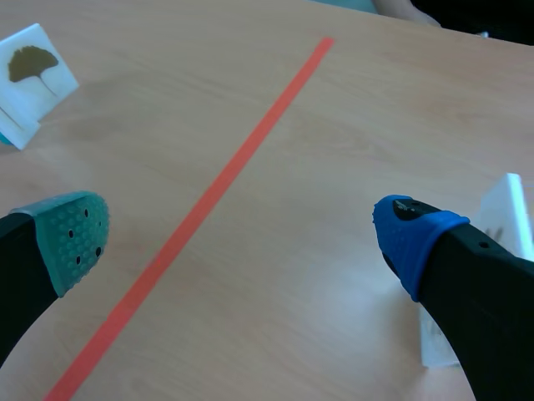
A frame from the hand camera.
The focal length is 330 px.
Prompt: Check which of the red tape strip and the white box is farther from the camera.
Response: the red tape strip

